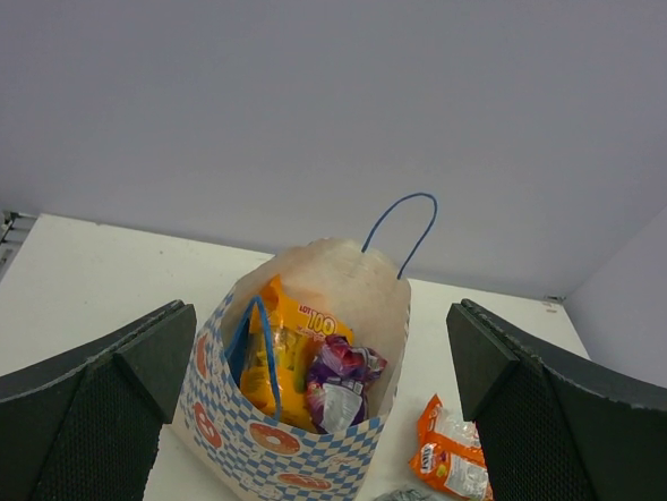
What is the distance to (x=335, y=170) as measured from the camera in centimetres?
74.1

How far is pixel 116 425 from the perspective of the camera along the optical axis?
0.11 metres

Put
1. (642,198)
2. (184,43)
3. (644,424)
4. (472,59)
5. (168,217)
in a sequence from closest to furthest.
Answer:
(644,424) → (184,43) → (472,59) → (168,217) → (642,198)

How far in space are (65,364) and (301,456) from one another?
1.024ft

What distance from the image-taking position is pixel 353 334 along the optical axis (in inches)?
26.10

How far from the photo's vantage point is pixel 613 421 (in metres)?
0.06

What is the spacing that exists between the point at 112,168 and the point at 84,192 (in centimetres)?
7.4

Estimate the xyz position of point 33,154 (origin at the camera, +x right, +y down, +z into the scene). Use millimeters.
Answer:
(-454, -145, 673)

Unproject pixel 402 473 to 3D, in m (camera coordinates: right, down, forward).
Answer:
(0.101, 0.324, 0.631)

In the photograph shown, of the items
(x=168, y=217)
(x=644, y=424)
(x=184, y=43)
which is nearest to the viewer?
(x=644, y=424)

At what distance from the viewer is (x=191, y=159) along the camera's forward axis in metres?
0.70

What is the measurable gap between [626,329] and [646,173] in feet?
1.08

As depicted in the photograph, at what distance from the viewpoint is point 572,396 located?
0.07 metres

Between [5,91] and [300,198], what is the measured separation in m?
0.44

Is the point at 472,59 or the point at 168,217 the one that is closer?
the point at 472,59

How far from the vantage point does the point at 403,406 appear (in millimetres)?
711

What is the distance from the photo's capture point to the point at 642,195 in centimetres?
84.7

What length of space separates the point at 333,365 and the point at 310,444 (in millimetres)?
164

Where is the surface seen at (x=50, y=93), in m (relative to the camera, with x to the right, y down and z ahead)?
(-0.389, -0.215, 0.611)

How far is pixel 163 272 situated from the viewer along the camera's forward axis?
0.74 metres

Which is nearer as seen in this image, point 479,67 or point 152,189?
point 479,67

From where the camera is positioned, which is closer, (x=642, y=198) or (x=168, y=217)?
(x=168, y=217)

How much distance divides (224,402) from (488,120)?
0.58 metres
